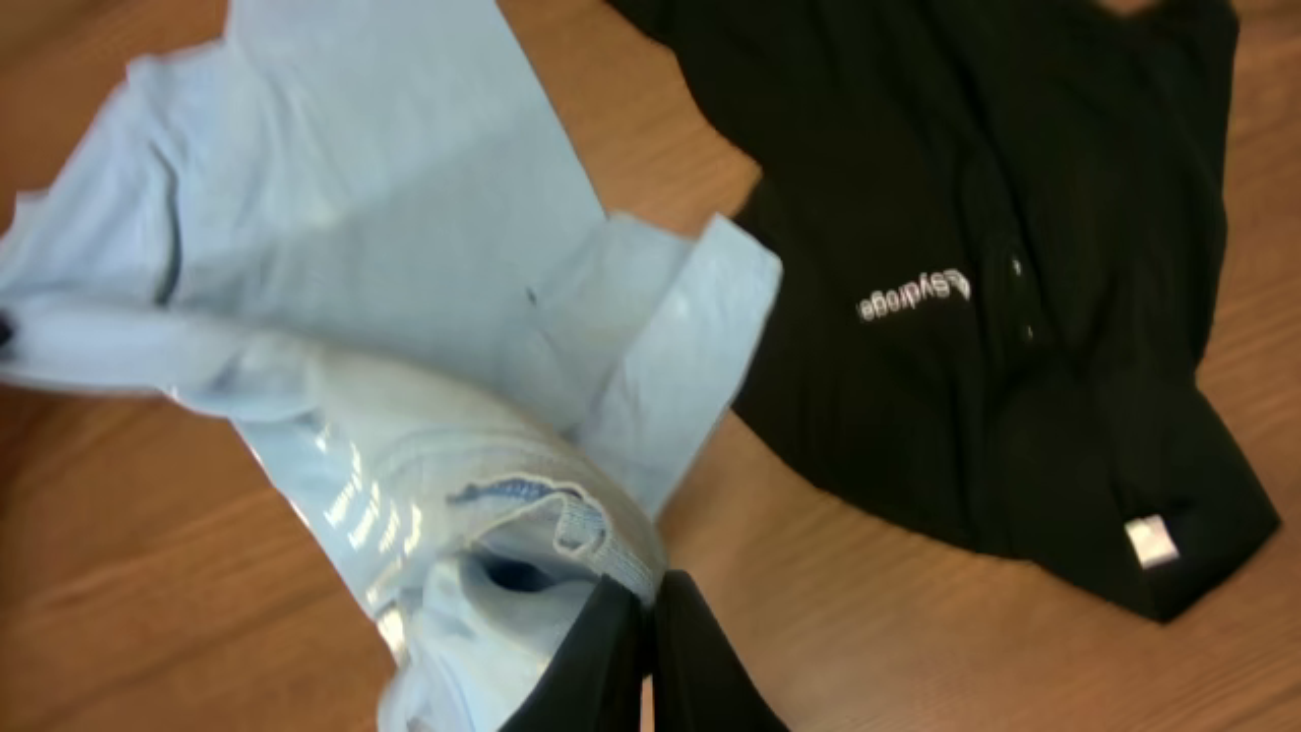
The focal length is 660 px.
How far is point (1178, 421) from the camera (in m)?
0.380
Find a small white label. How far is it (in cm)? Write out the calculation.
Pixel: (1149, 537)
Edges: (1142, 518), (1162, 563)
Size in the image = √((1162 − 1142)² + (563 − 518)²) = 49 px
True size ≈ 2.7 cm
Distance = focal length × true size ÷ size in the image = 660 × 2.7 ÷ 49 = 36.4 cm
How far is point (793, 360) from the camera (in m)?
0.410
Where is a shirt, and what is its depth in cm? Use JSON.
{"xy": [982, 135], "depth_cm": 40.8}
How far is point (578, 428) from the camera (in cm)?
41.1
